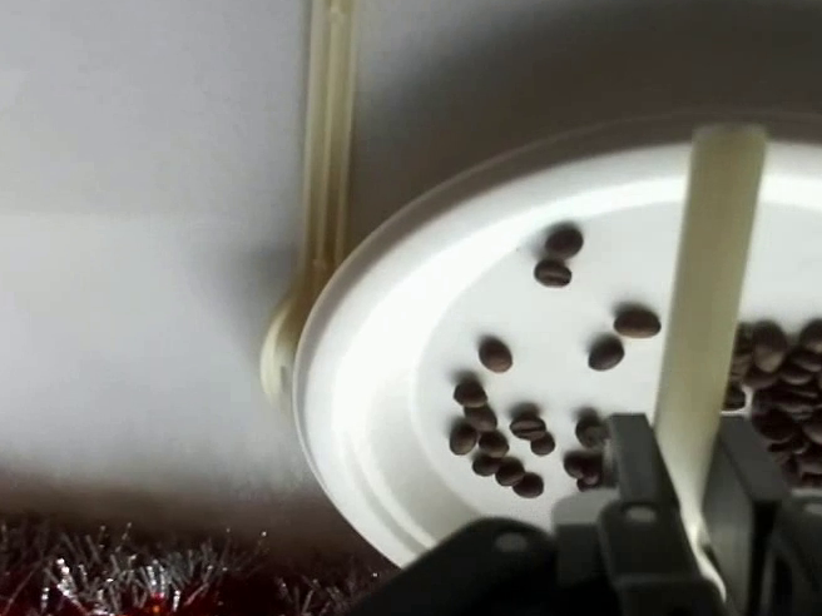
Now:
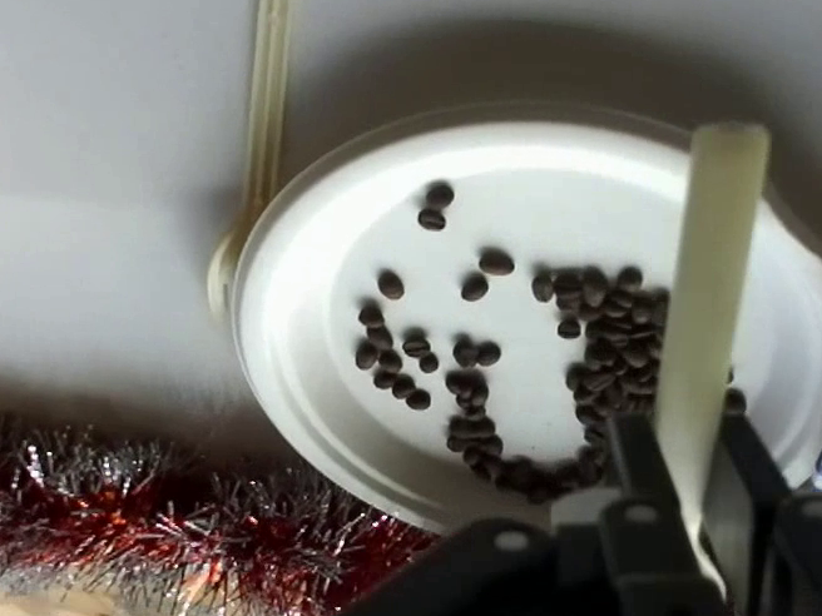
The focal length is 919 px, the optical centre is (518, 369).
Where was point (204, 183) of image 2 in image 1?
[252, 240]
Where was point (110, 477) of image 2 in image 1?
[157, 588]
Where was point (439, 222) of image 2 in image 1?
[562, 275]
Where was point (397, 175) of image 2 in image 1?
[509, 218]
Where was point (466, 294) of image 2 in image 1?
[595, 362]
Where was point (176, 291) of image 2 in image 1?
[221, 372]
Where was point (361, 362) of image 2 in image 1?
[456, 446]
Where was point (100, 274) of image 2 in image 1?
[127, 357]
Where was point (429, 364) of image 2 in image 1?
[543, 446]
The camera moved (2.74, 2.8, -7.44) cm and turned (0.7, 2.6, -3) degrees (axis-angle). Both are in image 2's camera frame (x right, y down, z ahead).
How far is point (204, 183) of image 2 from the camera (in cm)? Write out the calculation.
Match in image 1: (252, 240)
Lens distortion: small
Without the rotation = (252, 240) rotated by (-0.7, -2.6, 3) degrees = (214, 235)
Shift in y = 235 - 183 = 52 px
Pixels from centre = 235 - 369 = -134 px
Depth = (focal length * move down - pixels from centre * move ahead) / shift = (919 * 2.8 - (-134) * (-7.44)) / 52 = (2573.2 - 996.96) / 52 = 1576.24 / 52 = 30.3 cm
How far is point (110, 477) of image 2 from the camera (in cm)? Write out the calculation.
Match in image 1: (157, 588)
Lens distortion: small
Without the rotation = (157, 588) rotated by (-0.7, -2.6, 3) degrees = (95, 584)
Shift in y = 584 - 477 = 107 px
Pixels from centre = 584 - 369 = 215 px
Depth = (focal length * move down - pixels from centre * move ahead) / shift = (919 * 2.8 - 215 * (-7.44)) / 107 = (2573.2 - (-1599.6)) / 107 = 4172.8 / 107 = 39.0 cm
